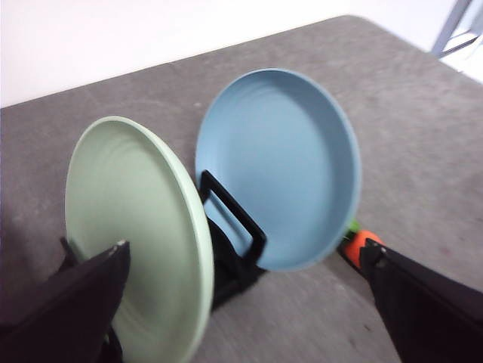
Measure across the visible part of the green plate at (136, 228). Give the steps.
True size ≈ 20.0 cm
Edges: (88, 128), (196, 349)
Size in pixels = √((196 − 88)² + (349 − 128)²) = 246 px
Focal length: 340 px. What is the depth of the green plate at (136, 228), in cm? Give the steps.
Depth = focal length × true size / size in pixels = 340 × 20.0 / 246 = 27.6 cm
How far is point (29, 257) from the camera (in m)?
0.37
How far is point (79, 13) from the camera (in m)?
0.51
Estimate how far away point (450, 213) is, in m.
0.48
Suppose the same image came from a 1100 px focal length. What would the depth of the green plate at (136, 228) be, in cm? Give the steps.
Depth = focal length × true size / size in pixels = 1100 × 20.0 / 246 = 89.4 cm
